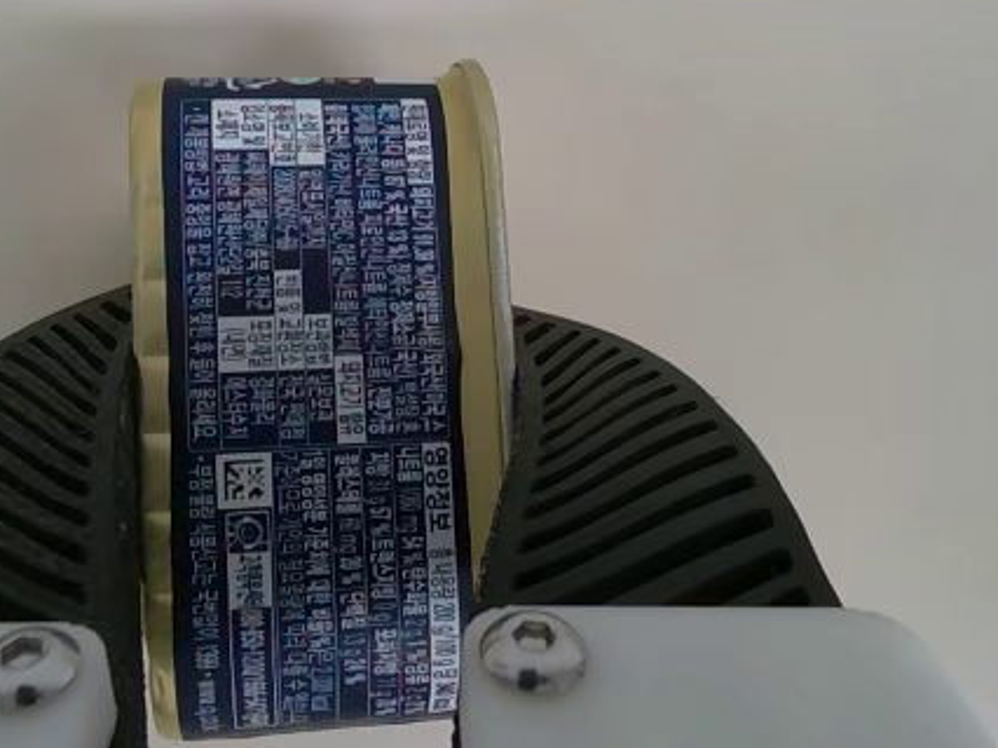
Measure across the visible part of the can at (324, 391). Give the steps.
Physical size ≈ 7.8 cm
Endpoints: (314, 83), (335, 725)
Size in the image = √((335 − 314)² + (725 − 83)²) = 642 px
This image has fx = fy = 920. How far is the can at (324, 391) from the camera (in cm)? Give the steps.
Depth = focal length × physical size / size in the image = 920 × 7.8 / 642 = 11.2 cm
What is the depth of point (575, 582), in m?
0.08
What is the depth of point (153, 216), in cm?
11.1
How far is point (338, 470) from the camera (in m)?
0.11
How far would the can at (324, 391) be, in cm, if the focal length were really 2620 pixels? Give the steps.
Depth = focal length × physical size / size in the image = 2620 × 7.8 / 642 = 31.8 cm
